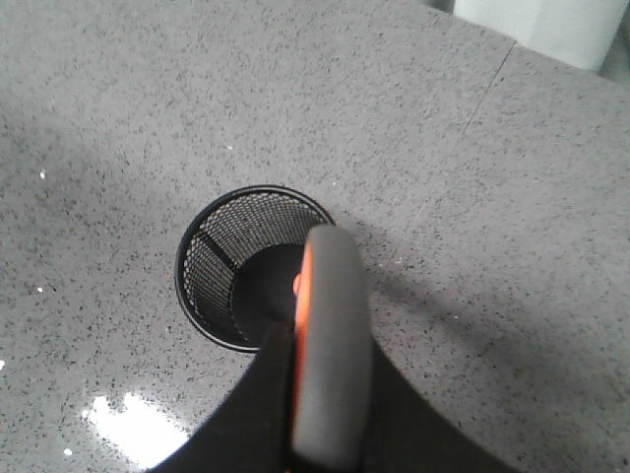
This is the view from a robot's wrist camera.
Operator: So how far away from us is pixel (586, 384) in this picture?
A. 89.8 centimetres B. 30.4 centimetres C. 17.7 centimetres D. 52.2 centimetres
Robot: B
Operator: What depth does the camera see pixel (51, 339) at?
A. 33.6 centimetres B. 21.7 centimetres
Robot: A
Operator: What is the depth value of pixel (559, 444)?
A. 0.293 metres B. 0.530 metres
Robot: A
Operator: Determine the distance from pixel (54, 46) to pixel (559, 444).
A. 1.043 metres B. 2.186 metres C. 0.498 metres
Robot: C
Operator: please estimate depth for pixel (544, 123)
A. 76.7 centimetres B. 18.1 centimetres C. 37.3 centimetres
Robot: C
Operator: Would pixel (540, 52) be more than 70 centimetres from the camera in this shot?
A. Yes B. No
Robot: B
